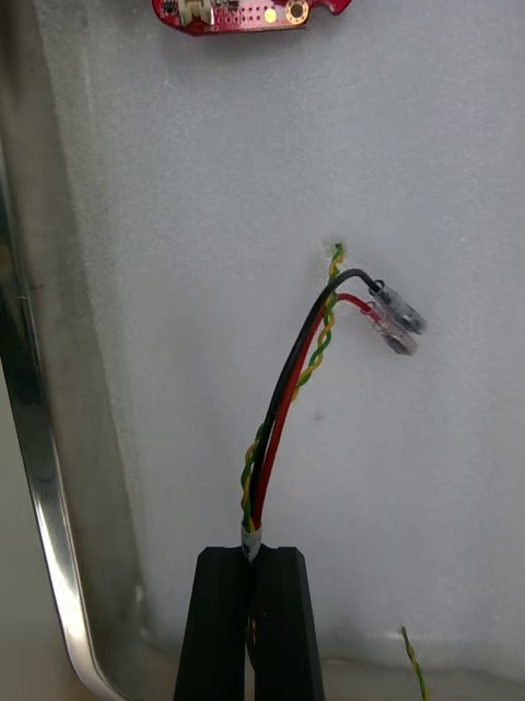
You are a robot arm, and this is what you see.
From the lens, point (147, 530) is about 16.7 cm away.
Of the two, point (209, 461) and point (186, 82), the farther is point (209, 461).
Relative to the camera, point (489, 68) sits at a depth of 11.5 cm.
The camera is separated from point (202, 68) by 12.0 cm.
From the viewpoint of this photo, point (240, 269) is 13.6 cm away.
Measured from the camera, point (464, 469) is 15.0 cm away.
